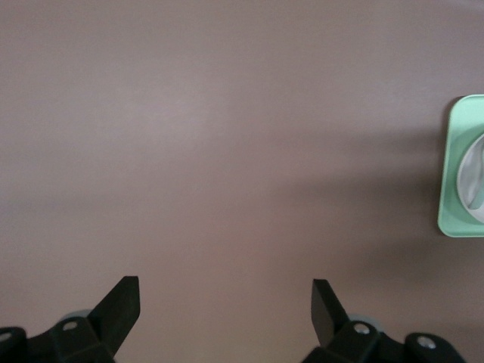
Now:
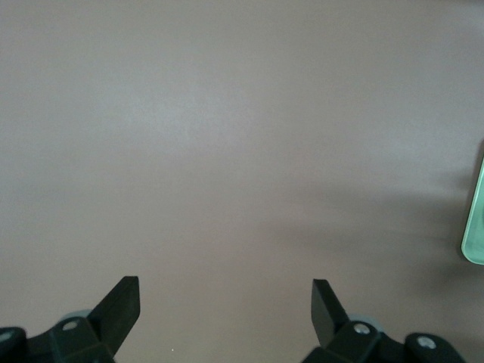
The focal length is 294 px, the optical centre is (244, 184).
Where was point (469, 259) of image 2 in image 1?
[446, 233]
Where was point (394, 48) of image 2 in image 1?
[334, 19]
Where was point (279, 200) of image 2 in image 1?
[241, 204]
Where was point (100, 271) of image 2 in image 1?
[78, 304]
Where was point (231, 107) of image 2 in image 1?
[171, 117]
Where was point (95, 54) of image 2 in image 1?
[14, 85]
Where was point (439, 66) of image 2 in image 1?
[387, 31]
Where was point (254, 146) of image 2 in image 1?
[204, 153]
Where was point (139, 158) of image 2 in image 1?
[88, 187]
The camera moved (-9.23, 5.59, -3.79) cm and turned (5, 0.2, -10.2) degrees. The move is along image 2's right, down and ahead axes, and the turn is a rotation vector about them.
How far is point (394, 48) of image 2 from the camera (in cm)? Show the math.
Match in image 1: (334, 19)
Lens distortion: small
Without the rotation = (334, 19) rotated by (-5, -0.2, 10.2) degrees = (354, 69)
Parallax in x = 354 - 394 = -40 px
Pixels from centre = 354 - 244 = 110 px
Depth = (focal length · move right - pixels from centre · move ahead) / parallax = (294 · (-9.23) - 110 · (-3.79)) / (-40) = (-2713.62 - (-416.9)) / (-40) = -2296.72 / (-40) = 57.4 cm
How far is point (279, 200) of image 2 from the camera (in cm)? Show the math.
Match in image 1: (241, 204)
Lens distortion: small
Without the rotation = (241, 204) rotated by (-5, -0.2, 10.2) degrees = (234, 229)
Parallax in x = 234 - 279 = -45 px
Pixels from centre = 234 - 244 = -10 px
Depth = (focal length · move right - pixels from centre · move ahead) / parallax = (294 · (-9.23) - (-10) · (-3.79)) / (-45) = (-2713.62 - 37.9) / (-45) = -2751.52 / (-45) = 61.1 cm
